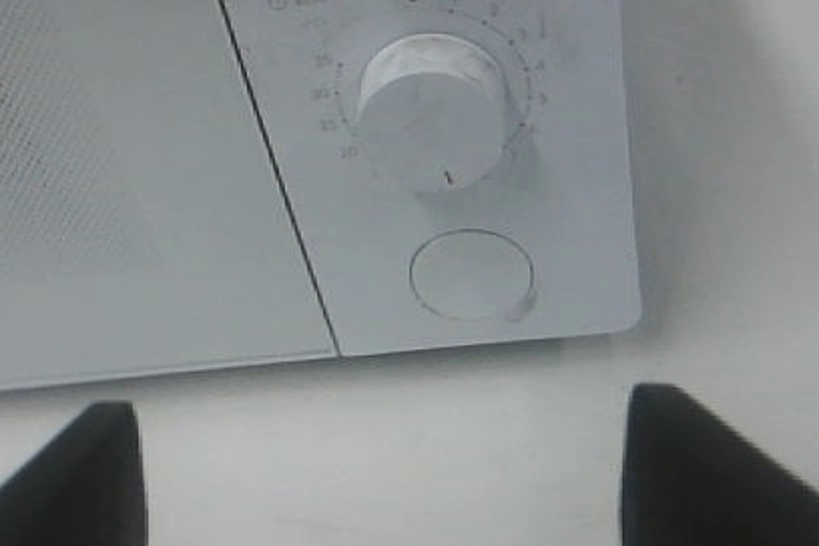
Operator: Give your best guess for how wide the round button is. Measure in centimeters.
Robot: 3.5
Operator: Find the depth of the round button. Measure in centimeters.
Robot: 28.7
